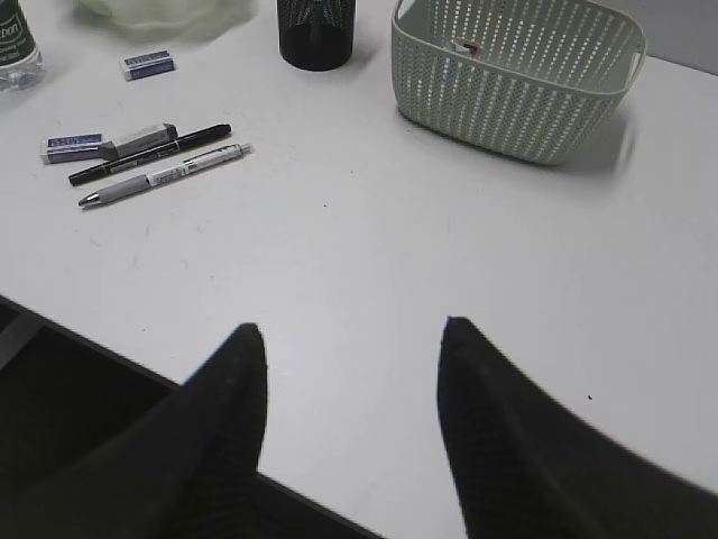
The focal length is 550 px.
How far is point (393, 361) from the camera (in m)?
0.36
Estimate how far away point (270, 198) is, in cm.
45.0
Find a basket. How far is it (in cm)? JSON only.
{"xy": [512, 78], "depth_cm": 43.0}
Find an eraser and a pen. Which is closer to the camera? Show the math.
Eraser: at (143, 66), depth: about 53.4 cm
Pen: at (140, 184), depth: about 44.3 cm
Compare the depths: 44.3 < 53.4
Closer: pen
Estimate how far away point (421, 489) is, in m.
0.32
